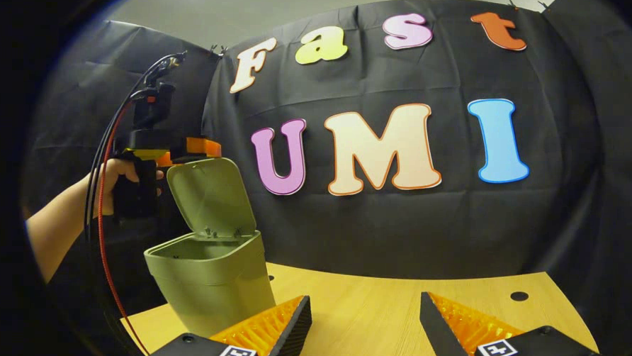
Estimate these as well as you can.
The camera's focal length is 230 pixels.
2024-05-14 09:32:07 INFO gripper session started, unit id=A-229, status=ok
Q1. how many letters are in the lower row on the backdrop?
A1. three

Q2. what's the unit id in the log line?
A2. A-229

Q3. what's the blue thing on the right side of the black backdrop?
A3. a letter i

Q4. Distance of the garbage bin at (212, 274) from the lens?
A4. 28.3 cm

Q5. How far is point (547, 279) from me, looking through this camera?
A5. 33.6 cm

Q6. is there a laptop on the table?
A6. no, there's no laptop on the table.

Q7. Which is nearest the camera out of point (530, 81) and the table at (371, 352)?
A7. the table at (371, 352)

Q8. please estimate depth for point (521, 220)
A8. 44.7 cm

